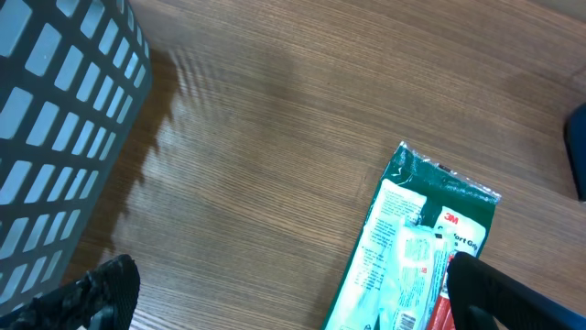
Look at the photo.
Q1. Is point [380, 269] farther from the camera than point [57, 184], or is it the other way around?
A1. point [380, 269]

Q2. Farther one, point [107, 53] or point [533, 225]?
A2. point [533, 225]

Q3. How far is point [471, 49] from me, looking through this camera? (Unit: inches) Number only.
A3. 14.5

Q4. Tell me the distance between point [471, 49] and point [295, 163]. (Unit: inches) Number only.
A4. 10.4

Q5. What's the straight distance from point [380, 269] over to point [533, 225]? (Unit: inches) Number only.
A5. 8.0

